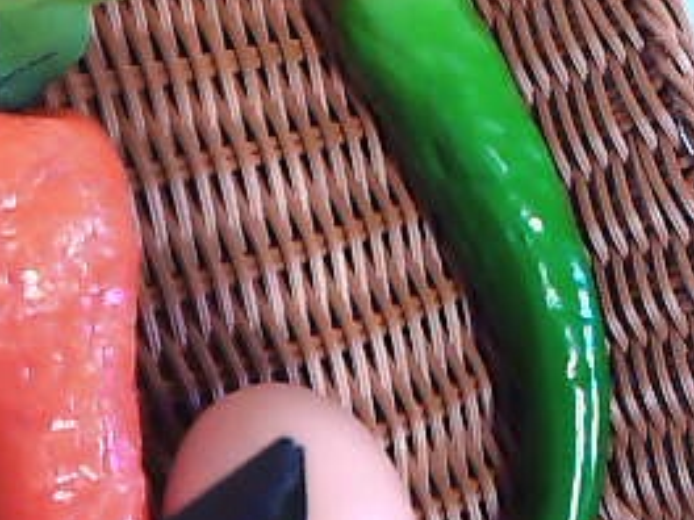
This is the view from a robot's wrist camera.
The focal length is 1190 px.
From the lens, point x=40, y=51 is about 22 cm away.
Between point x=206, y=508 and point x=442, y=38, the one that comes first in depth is point x=206, y=508.
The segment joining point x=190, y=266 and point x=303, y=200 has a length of 3 cm.
